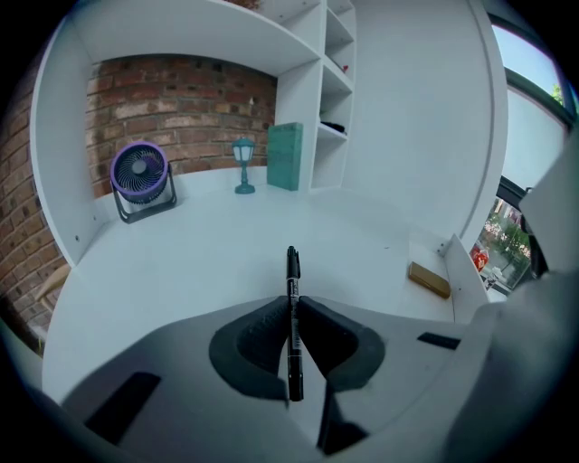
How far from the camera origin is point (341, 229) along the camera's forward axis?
0.911 ft

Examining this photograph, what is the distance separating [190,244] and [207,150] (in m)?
0.455

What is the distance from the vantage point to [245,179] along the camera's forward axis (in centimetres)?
45.3

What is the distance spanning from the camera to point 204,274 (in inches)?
5.81

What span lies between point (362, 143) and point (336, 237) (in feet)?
2.130

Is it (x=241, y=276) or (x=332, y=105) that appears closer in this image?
(x=241, y=276)

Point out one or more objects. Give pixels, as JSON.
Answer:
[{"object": "pen", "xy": [292, 271]}]

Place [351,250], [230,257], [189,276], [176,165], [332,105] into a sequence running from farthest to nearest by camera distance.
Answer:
[332,105] > [176,165] > [351,250] > [230,257] > [189,276]

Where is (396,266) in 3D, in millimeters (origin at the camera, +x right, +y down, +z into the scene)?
(168, 58, 184)

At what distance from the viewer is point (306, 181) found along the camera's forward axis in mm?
505

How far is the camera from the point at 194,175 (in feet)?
1.281

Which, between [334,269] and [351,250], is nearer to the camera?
[334,269]

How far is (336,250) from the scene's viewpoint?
0.701 feet

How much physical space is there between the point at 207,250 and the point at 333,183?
68.8 centimetres

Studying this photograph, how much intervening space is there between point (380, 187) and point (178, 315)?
2.859ft

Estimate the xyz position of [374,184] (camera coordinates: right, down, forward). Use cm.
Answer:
(45.0, -24.8, 66.2)

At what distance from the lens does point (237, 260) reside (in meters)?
0.176

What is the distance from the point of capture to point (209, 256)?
0.176 meters
